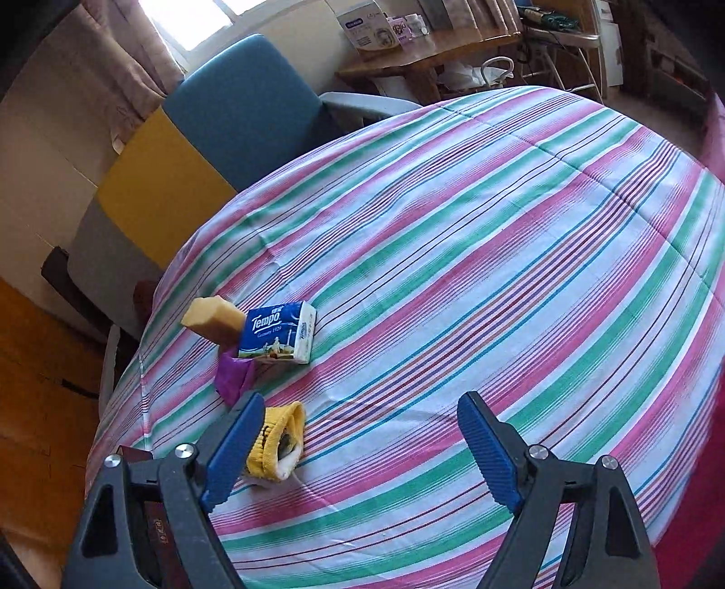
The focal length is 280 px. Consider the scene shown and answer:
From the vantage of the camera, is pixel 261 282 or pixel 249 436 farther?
pixel 261 282

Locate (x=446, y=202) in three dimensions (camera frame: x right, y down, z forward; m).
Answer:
(0.084, -0.112, 0.248)

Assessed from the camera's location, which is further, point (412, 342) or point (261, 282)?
point (261, 282)

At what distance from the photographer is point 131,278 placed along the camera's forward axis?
29.61 inches

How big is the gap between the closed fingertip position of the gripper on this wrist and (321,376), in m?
0.105

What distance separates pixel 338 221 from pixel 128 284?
946 millimetres

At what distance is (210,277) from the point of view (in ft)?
1.127

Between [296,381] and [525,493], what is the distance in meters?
0.209

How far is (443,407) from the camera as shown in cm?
17.2

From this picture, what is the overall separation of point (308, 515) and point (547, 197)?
34.0 cm

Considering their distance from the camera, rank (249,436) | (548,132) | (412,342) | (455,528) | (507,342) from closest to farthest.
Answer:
(249,436)
(455,528)
(507,342)
(412,342)
(548,132)

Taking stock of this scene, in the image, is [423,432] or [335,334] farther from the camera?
[335,334]

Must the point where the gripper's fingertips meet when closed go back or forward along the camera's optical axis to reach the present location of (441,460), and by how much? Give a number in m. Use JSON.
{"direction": "forward", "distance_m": 0.026}

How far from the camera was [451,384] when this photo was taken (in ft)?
0.578

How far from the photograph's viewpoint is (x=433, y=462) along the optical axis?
15.7 cm

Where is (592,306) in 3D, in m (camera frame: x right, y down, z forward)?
(0.164, -0.007, 0.146)

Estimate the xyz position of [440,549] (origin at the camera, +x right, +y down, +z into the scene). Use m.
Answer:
(0.050, 0.147, 0.124)

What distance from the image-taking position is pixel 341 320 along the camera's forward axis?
24.3 cm

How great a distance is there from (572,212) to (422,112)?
11.45 inches

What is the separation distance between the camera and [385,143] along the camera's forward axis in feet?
1.100

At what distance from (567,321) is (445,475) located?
0.131 meters

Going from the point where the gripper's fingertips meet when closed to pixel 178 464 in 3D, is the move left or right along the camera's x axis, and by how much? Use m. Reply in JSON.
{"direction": "left", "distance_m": 0.055}

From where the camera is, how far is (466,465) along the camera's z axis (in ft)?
0.479

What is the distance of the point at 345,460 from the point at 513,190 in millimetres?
276

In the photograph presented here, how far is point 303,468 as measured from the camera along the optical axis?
0.640ft

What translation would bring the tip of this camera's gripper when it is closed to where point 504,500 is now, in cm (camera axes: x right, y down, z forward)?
(4.2, 1.9, -6.7)

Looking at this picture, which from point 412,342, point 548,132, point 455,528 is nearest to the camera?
point 455,528
